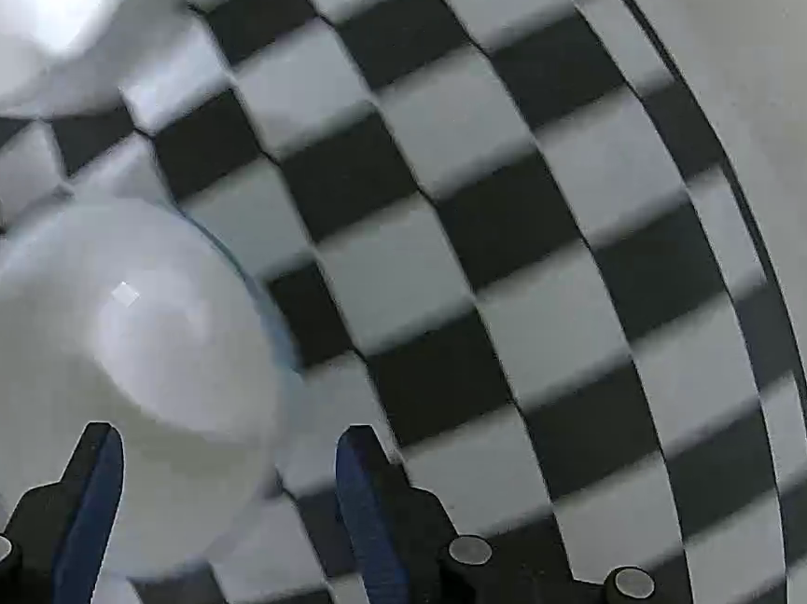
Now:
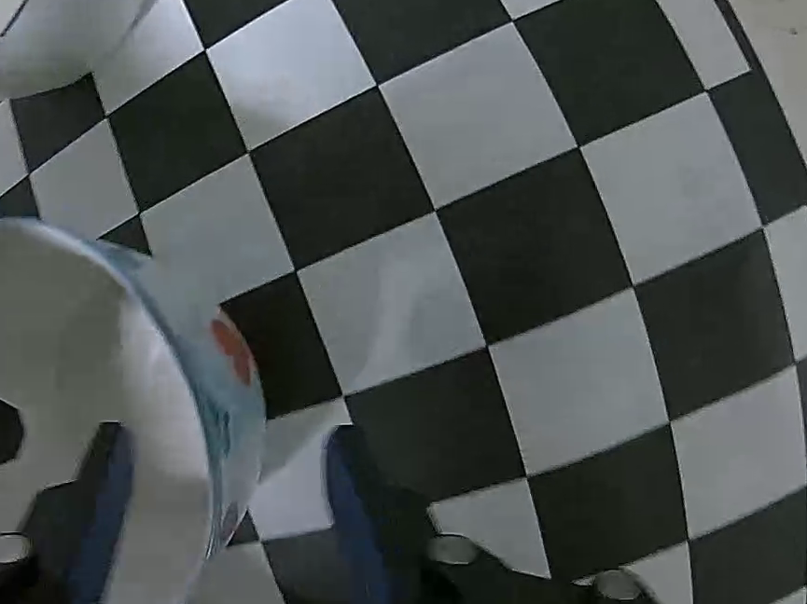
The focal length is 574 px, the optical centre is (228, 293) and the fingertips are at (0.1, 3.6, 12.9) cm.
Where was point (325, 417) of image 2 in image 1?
[340, 364]
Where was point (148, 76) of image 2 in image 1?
[175, 94]
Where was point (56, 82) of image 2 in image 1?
[87, 102]
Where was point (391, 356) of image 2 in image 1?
[394, 312]
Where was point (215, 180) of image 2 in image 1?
[237, 177]
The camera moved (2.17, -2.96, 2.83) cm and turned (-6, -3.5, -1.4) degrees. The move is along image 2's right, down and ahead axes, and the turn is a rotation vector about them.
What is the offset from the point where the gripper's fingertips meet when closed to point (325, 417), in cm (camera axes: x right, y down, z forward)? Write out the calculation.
Same point in image 1: (340, 364)
Lens distortion: small
With the camera's turn undone = (340, 364) rotated by (6, 3.5, 1.4) degrees = (375, 307)
Shift in y = 307 − 417 = -110 px
Pixels from centre = 307 − 293 = 14 px
Depth = (focal length × move down − pixels from centre × move ahead) / shift = (574 × (-2.96) − 14 × 2.83) / (-110) = (-1699.04 − 39.62) / (-110) = -1738.66 / (-110) = 15.8 cm
Right of the camera = (x − centre x) × depth / focal length = (325 − 228) × 15.8 / 574 = 2.7 cm
Down from the camera = (y − centre y) × depth / focal length = (417 − 293) × 15.8 / 574 = 3.4 cm
Offset = (right, down, depth) − fingertips = (2.7, 3.4, 15.8) − (0.1, 3.6, 12.9) = (2.6, -0.2, 2.9) cm
Would the fingertips close on that exact spot? no
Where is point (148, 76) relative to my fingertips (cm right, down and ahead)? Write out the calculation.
Same point in image 1: (175, 94)
Lens distortion: small
With the camera's turn undone = (175, 94) rotated by (6, 3.5, 1.4) degrees = (215, 24)
Shift in x = 215 − 148 = 67 px
Pixels from centre = 215 − 228 = -13 px
Depth = (focal length × move right − pixels from centre × move ahead) / shift = (574 × 2.17 − (-13) × 2.83) / 67 = (1245.58 − (-36.79)) / 67 = 1282.37 / 67 = 19.1 cm
Right of the camera ≈ -2.9 cm
Down from the camera ≈ -7.6 cm
Offset = (right, down, depth) − fingertips = (-2.9, -7.6, 19.1) − (0.1, 3.6, 12.9) = (-3.0, -11.2, 6.2) cm
Would the fingertips close on that exact spot? no
